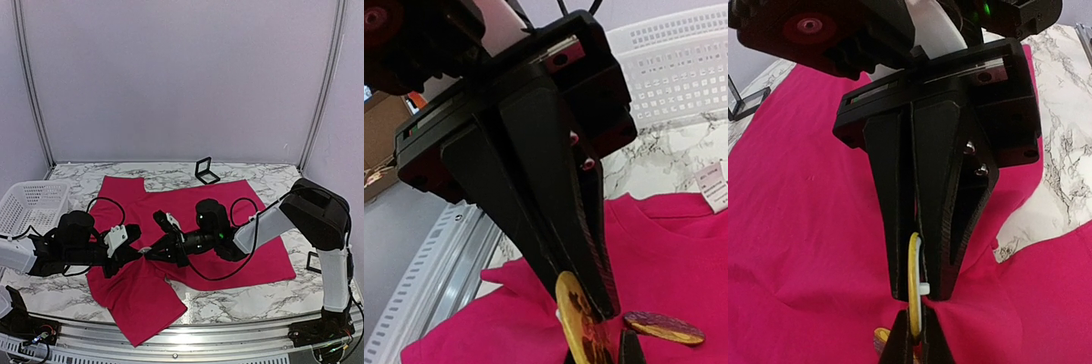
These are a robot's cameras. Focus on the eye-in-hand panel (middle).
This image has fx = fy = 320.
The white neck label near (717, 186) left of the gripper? no
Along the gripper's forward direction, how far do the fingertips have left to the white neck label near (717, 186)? about 0.154 meters
